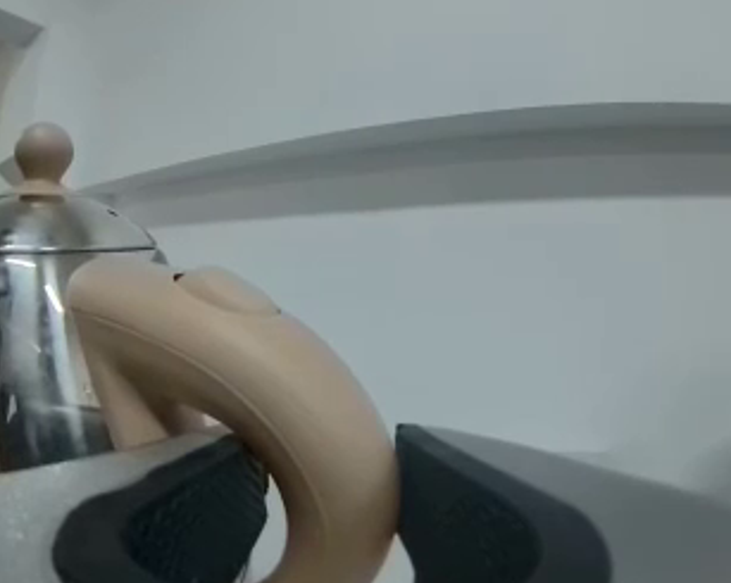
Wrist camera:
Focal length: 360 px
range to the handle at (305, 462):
3.3 in
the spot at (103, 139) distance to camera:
37.0 in
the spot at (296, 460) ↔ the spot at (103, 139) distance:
51.9 in
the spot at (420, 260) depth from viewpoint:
32.5 in
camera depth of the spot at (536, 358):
30.3 in
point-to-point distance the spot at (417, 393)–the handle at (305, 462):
32.2 in
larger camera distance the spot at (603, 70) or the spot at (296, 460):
the spot at (603, 70)
